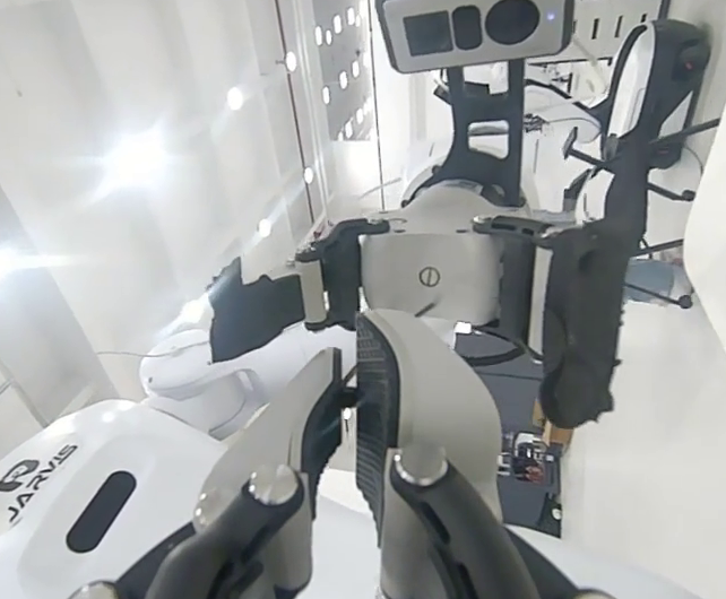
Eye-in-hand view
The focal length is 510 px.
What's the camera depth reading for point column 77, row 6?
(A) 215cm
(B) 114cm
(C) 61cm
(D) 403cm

(D)

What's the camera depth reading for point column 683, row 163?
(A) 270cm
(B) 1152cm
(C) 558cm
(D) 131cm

(A)

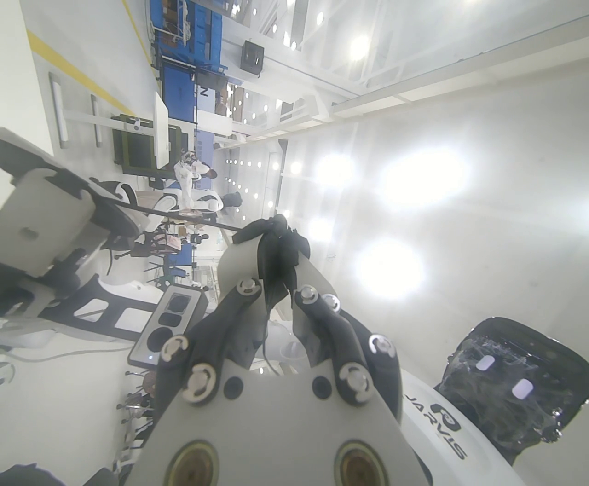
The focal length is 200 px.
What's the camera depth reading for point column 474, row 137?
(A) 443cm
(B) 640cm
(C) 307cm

(C)

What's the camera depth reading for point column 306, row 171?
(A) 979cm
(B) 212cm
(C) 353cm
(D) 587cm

(D)

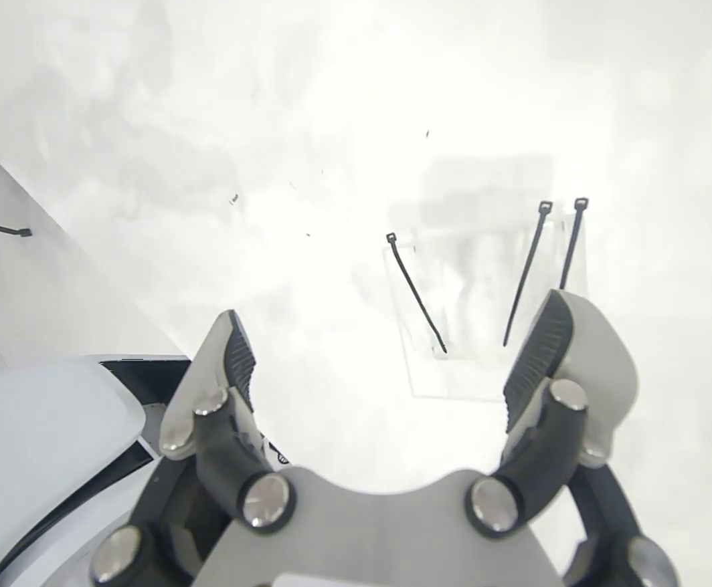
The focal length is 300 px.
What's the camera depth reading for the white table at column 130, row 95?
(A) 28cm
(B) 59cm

(A)

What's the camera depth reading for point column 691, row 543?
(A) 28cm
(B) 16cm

(B)

